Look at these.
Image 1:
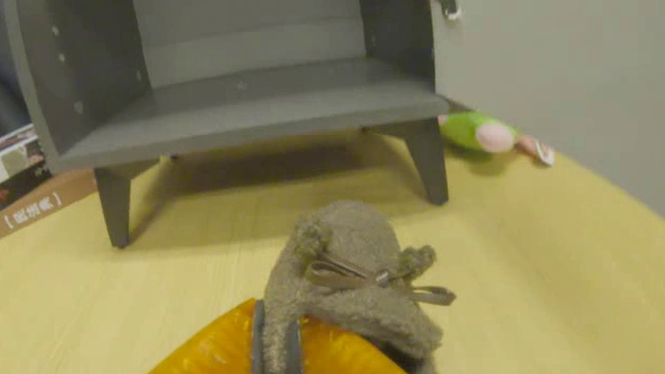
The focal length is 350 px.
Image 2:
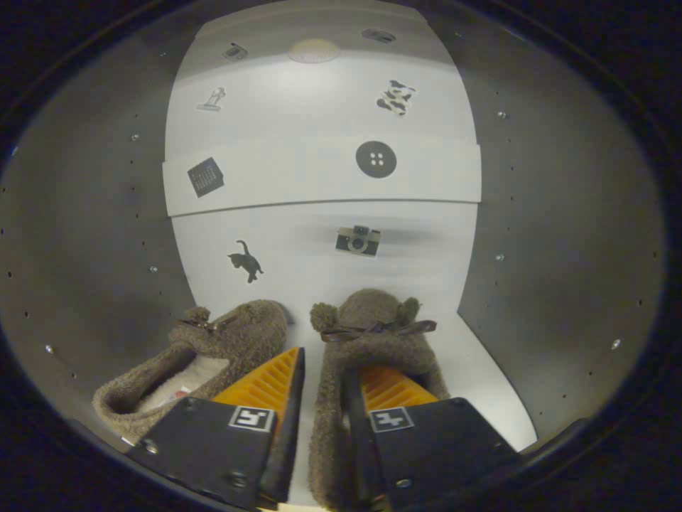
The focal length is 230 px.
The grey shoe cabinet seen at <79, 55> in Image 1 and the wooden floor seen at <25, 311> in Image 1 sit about 29.1 centimetres from each other.
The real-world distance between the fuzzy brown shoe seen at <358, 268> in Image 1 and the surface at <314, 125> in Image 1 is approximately 13.4 centimetres.
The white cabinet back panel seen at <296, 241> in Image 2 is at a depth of 22.8 centimetres.
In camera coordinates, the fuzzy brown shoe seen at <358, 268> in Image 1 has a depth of 14.8 centimetres.
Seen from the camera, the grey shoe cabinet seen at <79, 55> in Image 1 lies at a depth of 24.6 centimetres.
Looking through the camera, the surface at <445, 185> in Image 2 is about 20.9 centimetres away.
